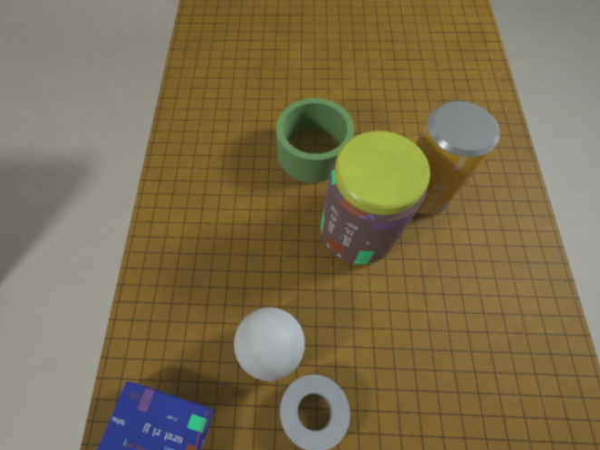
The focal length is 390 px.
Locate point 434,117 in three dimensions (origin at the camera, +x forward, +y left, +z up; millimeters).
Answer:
(376, -127, 102)

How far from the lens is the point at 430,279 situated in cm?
43.3

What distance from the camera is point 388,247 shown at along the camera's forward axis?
0.408 m

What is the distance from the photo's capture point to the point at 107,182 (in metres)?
1.511

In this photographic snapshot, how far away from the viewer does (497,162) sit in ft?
1.654

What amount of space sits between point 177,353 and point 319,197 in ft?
0.785

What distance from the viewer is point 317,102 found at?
0.478 meters

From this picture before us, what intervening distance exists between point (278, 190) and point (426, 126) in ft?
0.603

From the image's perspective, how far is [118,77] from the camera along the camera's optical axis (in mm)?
1760

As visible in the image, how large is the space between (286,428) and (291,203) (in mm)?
244

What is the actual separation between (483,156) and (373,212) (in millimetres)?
124

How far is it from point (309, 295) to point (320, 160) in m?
0.152

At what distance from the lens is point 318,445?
0.342 meters

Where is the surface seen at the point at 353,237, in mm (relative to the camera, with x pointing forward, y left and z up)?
(379, -51, -12)

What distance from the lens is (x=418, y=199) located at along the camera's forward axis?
33.9cm

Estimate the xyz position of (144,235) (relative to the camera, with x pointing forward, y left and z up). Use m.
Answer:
(0.445, 0.183, -0.013)

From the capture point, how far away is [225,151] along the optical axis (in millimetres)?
502

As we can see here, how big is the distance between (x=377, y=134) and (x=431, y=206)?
5.32 inches
